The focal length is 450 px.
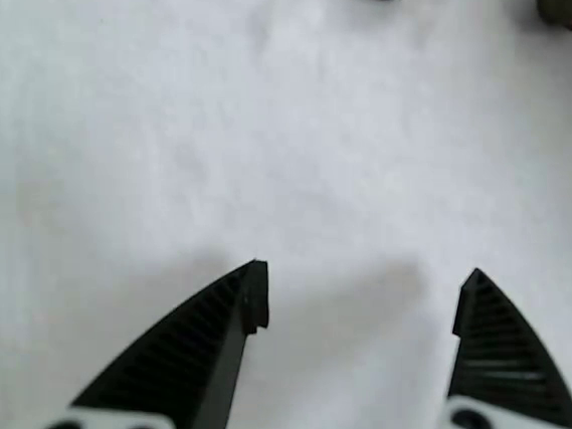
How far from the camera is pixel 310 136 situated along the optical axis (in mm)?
157

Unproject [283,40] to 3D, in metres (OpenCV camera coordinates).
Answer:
(-0.001, -0.062, 0.162)

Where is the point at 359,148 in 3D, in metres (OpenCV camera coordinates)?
(0.025, -0.023, 0.155)

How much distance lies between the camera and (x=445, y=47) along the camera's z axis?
15.9 centimetres

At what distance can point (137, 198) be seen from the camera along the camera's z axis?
16.0 cm

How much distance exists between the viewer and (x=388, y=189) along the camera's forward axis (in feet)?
0.500

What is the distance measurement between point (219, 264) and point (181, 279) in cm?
1.4

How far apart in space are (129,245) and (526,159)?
0.452 ft

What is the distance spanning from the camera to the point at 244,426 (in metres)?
0.147

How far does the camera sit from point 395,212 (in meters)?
0.151

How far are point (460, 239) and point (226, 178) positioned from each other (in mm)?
81

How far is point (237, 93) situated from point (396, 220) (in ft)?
0.233

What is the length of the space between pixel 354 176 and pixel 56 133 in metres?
0.109

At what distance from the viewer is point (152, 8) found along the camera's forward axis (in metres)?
0.169

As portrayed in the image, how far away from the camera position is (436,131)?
0.155m

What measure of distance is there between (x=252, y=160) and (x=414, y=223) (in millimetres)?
59

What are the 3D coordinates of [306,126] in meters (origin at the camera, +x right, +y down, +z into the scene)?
(0.007, -0.031, 0.158)

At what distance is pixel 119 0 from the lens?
0.560ft
